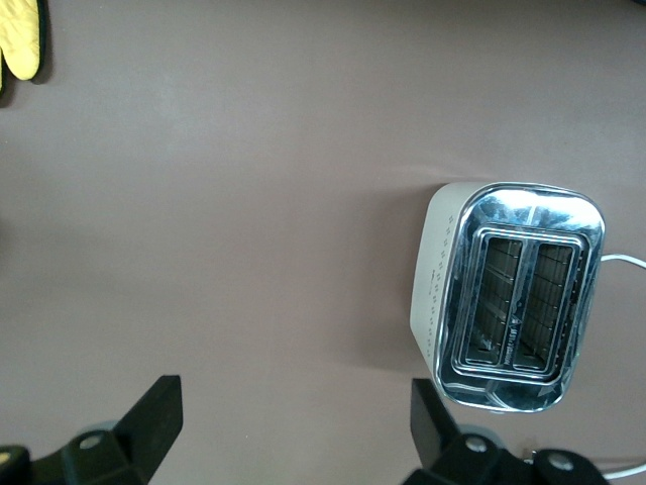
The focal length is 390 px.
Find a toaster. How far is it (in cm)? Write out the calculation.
Position in the image: (510, 255)
Edges: (479, 406), (524, 183)
Size in the image = √((524 − 479)² + (406 − 183)²) = 227 px
Actual size ≈ 24.3 cm
Depth = focal length × actual size / size in the image = 390 × 24.3 / 227 = 41.7 cm
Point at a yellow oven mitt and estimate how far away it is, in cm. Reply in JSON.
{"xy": [21, 44], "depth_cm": 53.7}
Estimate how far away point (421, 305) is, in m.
0.513
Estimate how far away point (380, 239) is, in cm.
58.1
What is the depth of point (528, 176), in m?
0.557
